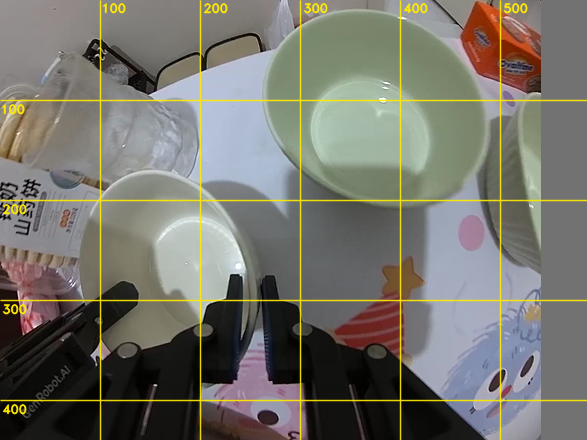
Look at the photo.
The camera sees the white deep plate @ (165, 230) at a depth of 15.3 centimeters.
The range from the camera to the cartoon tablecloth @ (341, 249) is 15.2 centimeters.
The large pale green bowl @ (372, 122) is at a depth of 15.0 centimeters.
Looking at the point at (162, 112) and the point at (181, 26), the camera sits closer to the point at (162, 112).
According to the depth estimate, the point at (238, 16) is 59.6 centimeters from the camera.
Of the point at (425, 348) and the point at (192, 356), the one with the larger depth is the point at (425, 348).
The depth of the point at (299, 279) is 15.7 centimeters.
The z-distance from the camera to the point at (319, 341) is 7.1 centimeters.
